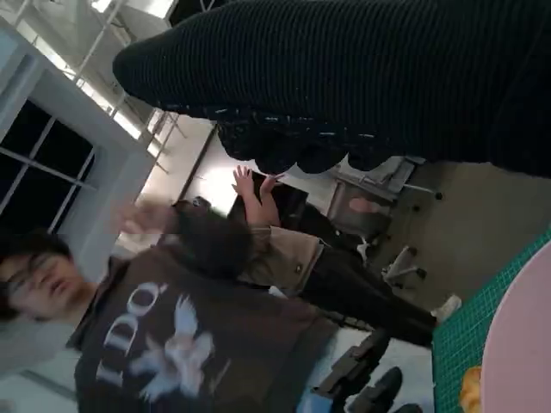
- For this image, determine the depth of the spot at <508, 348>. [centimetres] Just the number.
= 27.0
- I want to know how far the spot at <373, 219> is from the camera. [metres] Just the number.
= 3.973
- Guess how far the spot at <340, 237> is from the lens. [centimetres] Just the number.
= 262.8
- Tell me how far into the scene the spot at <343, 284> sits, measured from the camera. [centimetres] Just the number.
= 165.2
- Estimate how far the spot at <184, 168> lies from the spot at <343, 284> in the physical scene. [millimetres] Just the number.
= 3410
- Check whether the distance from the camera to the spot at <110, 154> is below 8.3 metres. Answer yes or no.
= yes
